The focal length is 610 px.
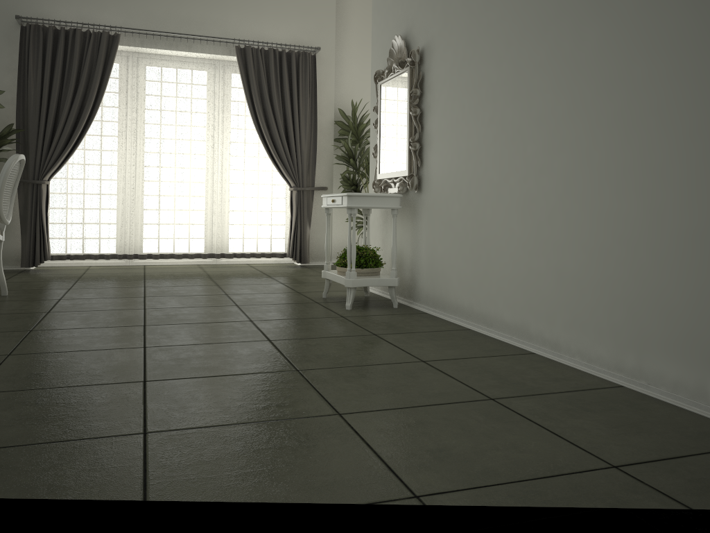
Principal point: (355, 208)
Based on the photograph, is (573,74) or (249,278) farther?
(249,278)

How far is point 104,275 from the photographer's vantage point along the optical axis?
612 cm

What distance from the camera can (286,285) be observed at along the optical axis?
550 centimetres

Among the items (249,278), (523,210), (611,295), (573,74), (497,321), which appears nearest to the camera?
(611,295)

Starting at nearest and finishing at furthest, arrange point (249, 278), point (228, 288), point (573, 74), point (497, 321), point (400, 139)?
point (573, 74) → point (497, 321) → point (400, 139) → point (228, 288) → point (249, 278)

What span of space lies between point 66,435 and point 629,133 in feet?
7.49

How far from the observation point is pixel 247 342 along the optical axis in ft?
10.3

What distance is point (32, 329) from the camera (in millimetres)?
3379

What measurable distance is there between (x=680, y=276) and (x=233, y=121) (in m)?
5.80

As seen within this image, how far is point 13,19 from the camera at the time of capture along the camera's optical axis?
21.5ft

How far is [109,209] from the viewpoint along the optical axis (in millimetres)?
6764

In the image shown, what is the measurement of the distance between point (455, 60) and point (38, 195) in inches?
184

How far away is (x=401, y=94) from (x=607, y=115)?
2.10 metres

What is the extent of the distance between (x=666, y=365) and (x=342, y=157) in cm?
538

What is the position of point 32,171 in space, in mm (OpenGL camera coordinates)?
(-3360, 391, -6386)

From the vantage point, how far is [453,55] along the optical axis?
12.8 ft

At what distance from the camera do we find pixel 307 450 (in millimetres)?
1731

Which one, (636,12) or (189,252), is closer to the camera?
(636,12)

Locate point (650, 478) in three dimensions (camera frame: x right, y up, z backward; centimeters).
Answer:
(76, -70, -158)

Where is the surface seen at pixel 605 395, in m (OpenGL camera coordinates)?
(0.94, -0.70, -2.31)

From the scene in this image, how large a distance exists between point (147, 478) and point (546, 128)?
2308mm

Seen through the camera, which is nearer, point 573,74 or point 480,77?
point 573,74

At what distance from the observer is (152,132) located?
22.8ft
